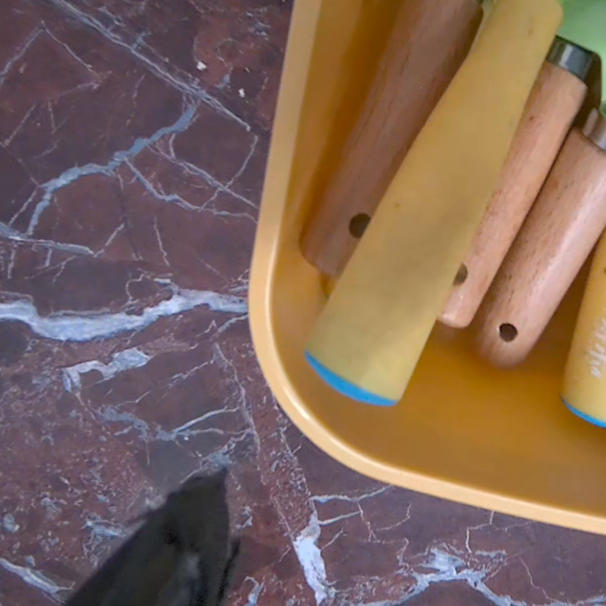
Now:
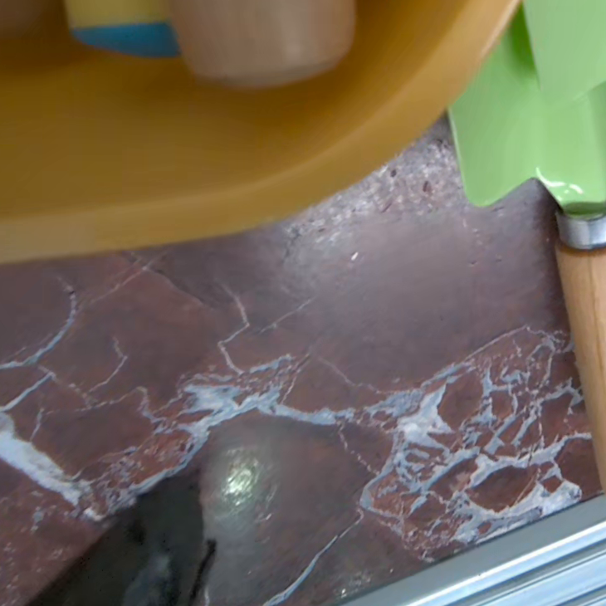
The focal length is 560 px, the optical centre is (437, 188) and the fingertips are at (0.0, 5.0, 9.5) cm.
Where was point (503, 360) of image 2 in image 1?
out of view
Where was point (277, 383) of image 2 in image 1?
[487, 567]
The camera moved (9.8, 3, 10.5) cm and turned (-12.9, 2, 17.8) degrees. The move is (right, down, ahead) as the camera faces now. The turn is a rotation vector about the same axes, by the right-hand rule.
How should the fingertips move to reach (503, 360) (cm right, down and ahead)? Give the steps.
Match in image 1: out of view, so can't triangulate
Depth by eye ≈ 17.6 cm
Right of the camera ≈ 2.1 cm
Down from the camera ≈ 5.1 cm
From the fingertips = (right, down, depth) - fingertips = (2.1, 5.1, 17.6) - (0.0, 5.0, 9.5) = (2.1, 0.1, 8.1) cm
Between the fingers? no
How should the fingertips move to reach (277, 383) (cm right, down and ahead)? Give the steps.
Match in image 1: (487, 567)
Lens distortion: small
Corrected for the turn = (487, 567) rotated by (12.9, -2, -17.8) degrees = (546, 380)
Shift in x = 546 - 277 = 269 px
Pixels from centre = 546 - 437 = 109 px
Depth = (focal length × move right - pixels from centre × move ahead) / shift = (560 × 9.8 - 109 × 10.5) / 269 = (5488 - 1144.5) / 269 = 4343.5 / 269 = 16.1 cm
Right of the camera ≈ -4.6 cm
Down from the camera ≈ 5.3 cm
From the fingertips = (right, down, depth) - fingertips = (-4.6, 5.3, 16.1) - (0.0, 5.0, 9.5) = (-4.6, 0.3, 6.6) cm
Between the fingers? no
